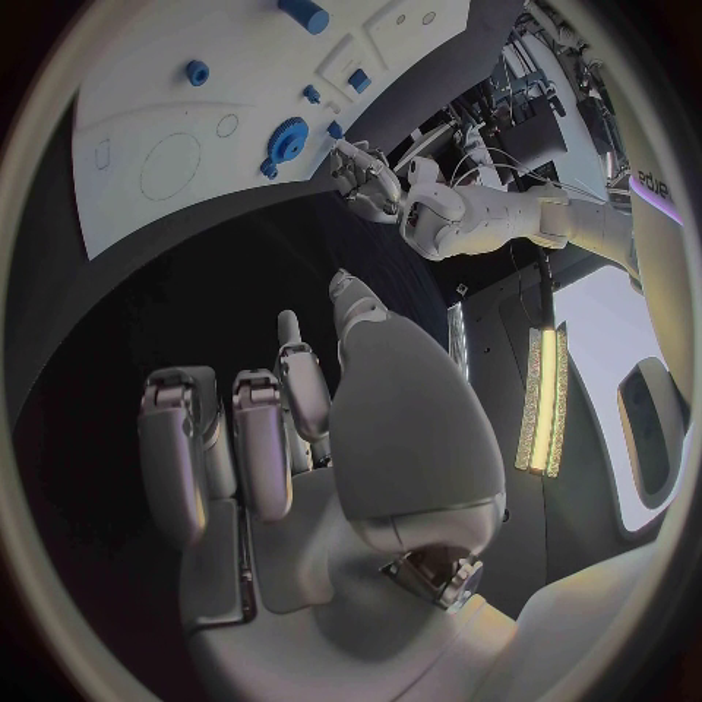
| the surface at 296,146 z-depth | 8.6 inches |
| the surface at 323,141 distance from viewpoint | 11.1 inches |
| the surface at 307,152 or the surface at 506,272 farther away | The surface at 506,272 |
